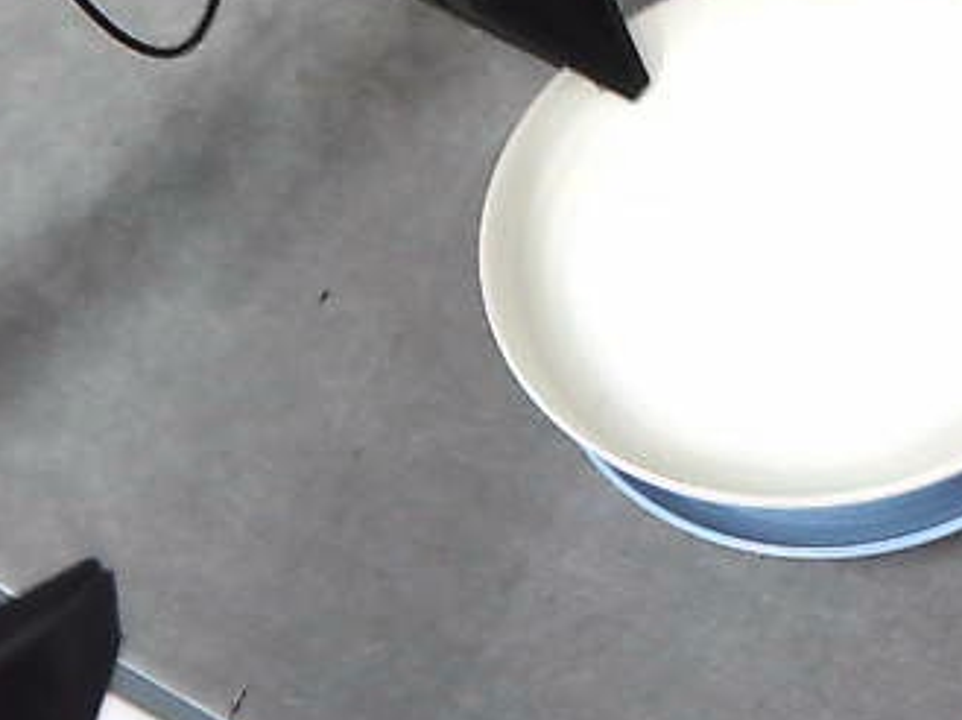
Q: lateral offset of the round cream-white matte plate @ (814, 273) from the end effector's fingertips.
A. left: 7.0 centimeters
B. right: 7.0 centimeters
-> B. right: 7.0 centimeters
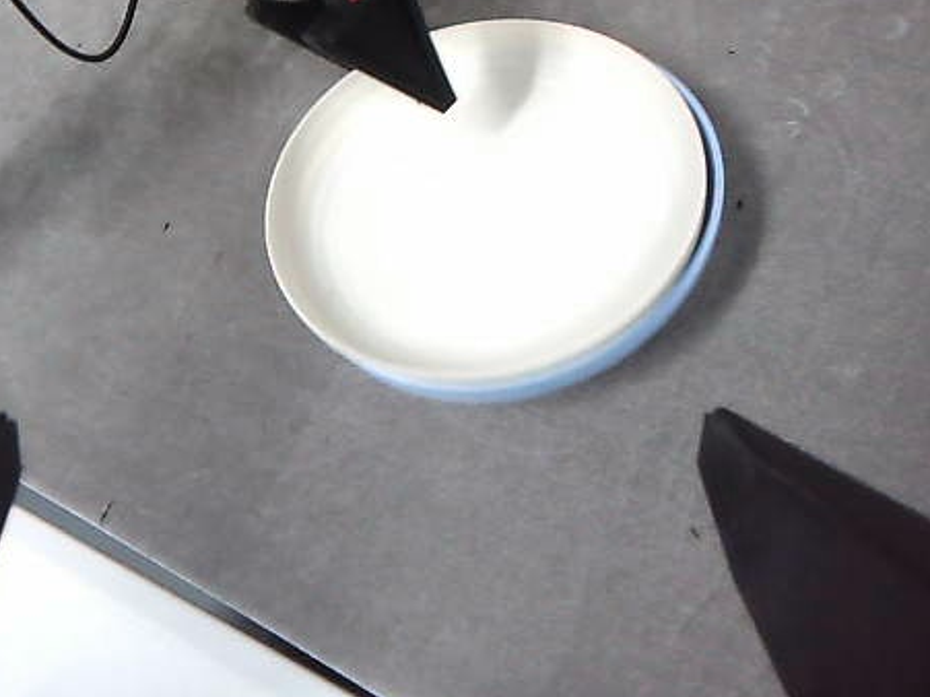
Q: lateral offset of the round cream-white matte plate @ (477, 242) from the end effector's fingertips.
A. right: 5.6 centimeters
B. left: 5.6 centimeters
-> A. right: 5.6 centimeters
